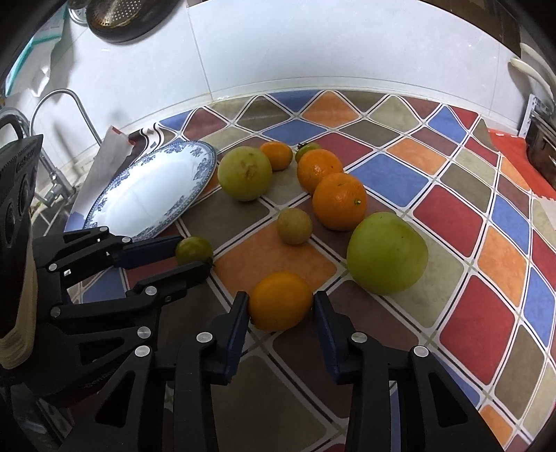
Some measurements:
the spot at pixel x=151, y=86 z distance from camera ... 28 centimetres
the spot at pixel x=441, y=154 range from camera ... 22 centimetres
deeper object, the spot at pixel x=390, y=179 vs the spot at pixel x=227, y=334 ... The spot at pixel x=390, y=179
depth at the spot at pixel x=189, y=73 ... 27 centimetres
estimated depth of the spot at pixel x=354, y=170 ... 21 centimetres
